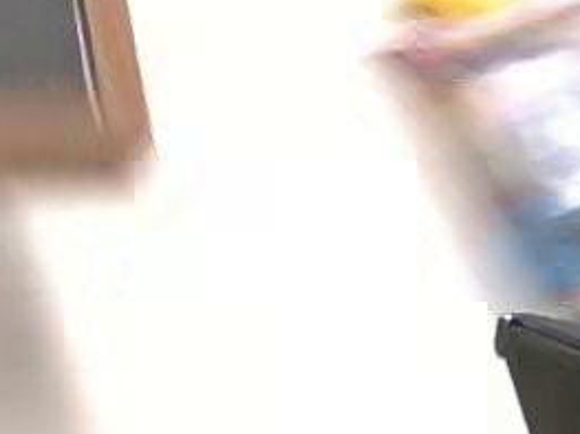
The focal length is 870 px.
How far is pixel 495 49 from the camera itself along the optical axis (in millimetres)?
426

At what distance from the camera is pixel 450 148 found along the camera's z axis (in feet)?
1.389

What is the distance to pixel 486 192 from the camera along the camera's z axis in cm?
41.0

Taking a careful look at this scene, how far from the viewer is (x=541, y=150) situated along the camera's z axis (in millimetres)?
403
